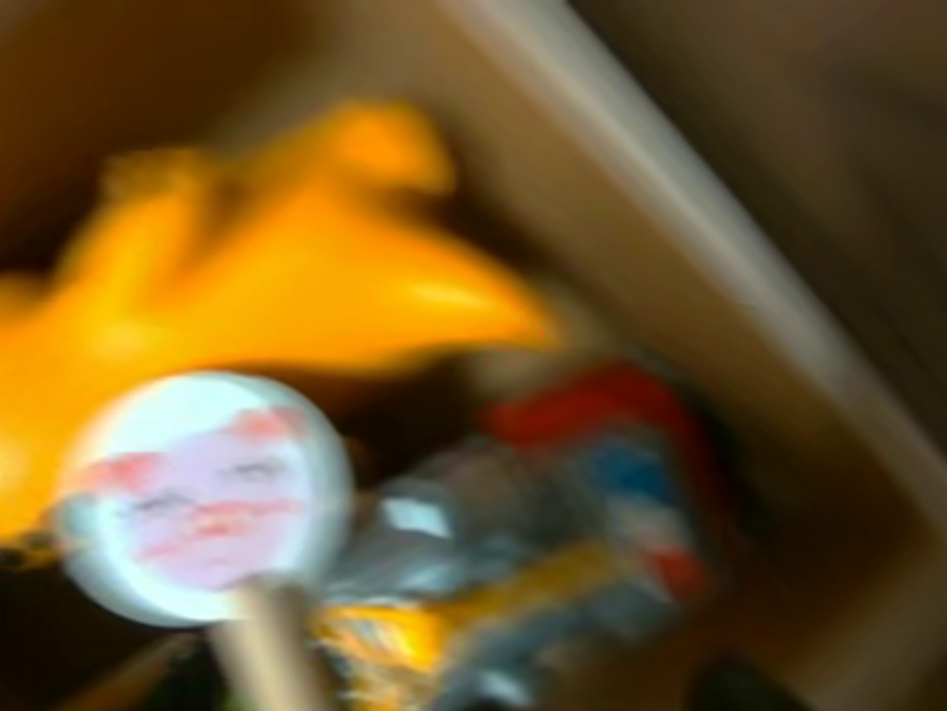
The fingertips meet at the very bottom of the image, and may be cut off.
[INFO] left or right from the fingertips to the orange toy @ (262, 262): Left
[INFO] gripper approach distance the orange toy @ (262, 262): 4 inches
